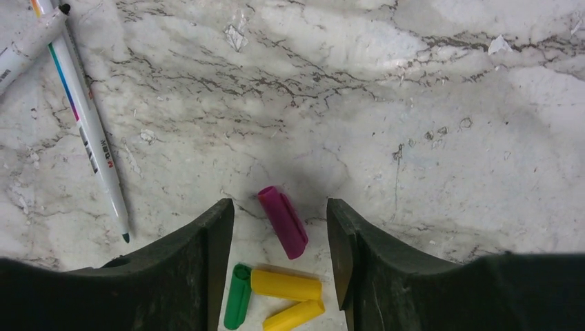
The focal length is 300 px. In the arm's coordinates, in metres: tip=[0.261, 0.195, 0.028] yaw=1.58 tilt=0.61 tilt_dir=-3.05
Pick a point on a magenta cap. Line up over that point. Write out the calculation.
Magenta cap: at (284, 222)
Spot straight below the gripper: (282, 197)
Offset right in the picture ≈ 0.002 m
Offset up in the picture ≈ -0.014 m
Picture right, in the arm's axes = (cos(yaw), sin(yaw)) = (cos(1.58), sin(1.58)) = (-0.009, 1.000)
Picture up, in the arm's axes = (-sin(yaw), cos(yaw)) = (-1.000, -0.009)
Move = offset right × picture right + offset up × picture up = 0.002 × (-0.009, 1.000) + (-0.014) × (-1.000, -0.009) = (0.014, 0.002) m
Goal = tip + move = (0.261, 0.195) + (0.014, 0.002) = (0.275, 0.197) m
Length of the move = √(0.014² + 0.002²) = 0.014 m
Lined up before moving (within 0.02 m)? 0.014 < 0.02, so yes
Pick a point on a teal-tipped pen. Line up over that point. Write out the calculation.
Teal-tipped pen: at (90, 138)
Spot straight below the gripper: (282, 197)
Offset right in the picture ≈ -0.096 m
Offset up in the picture ≈ 0.032 m
Picture right, in the arm's axes = (cos(yaw), sin(yaw)) = (cos(1.58), sin(1.58)) = (-0.009, 1.000)
Picture up, in the arm's axes = (-sin(yaw), cos(yaw)) = (-1.000, -0.009)
Move = offset right × picture right + offset up × picture up = -0.096 × (-0.009, 1.000) + 0.032 × (-1.000, -0.009) = (-0.031, -0.096) m
Goal = tip + move = (0.261, 0.195) + (-0.031, -0.096) = (0.230, 0.099) m
Length of the move = √((-0.031)² + (-0.096)²) = 0.101 m
Lined up before moving (within 0.02 m)? 0.101 ≥ 0.02, so no
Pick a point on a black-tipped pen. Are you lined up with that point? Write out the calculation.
Black-tipped pen: at (24, 45)
Spot straight below the gripper: (282, 197)
Offset right in the picture ≈ -0.114 m
Offset up in the picture ≈ 0.075 m
Picture right, in the arm's axes = (cos(yaw), sin(yaw)) = (cos(1.58), sin(1.58)) = (-0.009, 1.000)
Picture up, in the arm's axes = (-sin(yaw), cos(yaw)) = (-1.000, -0.009)
Move = offset right × picture right + offset up × picture up = -0.114 × (-0.009, 1.000) + 0.075 × (-1.000, -0.009) = (-0.074, -0.115) m
Goal = tip + move = (0.261, 0.195) + (-0.074, -0.115) = (0.187, 0.080) m
Length of the move = √((-0.074)² + (-0.115)²) = 0.137 m
Lined up (within 0.02 m)? 0.137 ≥ 0.02, so no
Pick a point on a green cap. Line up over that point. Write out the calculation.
Green cap: at (239, 296)
Spot straight below the gripper: (282, 197)
Offset right in the picture ≈ -0.027 m
Offset up in the picture ≈ -0.065 m
Picture right, in the arm's axes = (cos(yaw), sin(yaw)) = (cos(1.58), sin(1.58)) = (-0.009, 1.000)
Picture up, in the arm's axes = (-sin(yaw), cos(yaw)) = (-1.000, -0.009)
Move = offset right × picture right + offset up × picture up = -0.027 × (-0.009, 1.000) + (-0.065) × (-1.000, -0.009) = (0.065, -0.026) m
Goal = tip + move = (0.261, 0.195) + (0.065, -0.026) = (0.326, 0.169) m
Length of the move = √(0.065² + (-0.026)²) = 0.070 m
Lined up before moving (within 0.02 m)? 0.070 ≥ 0.02, so no
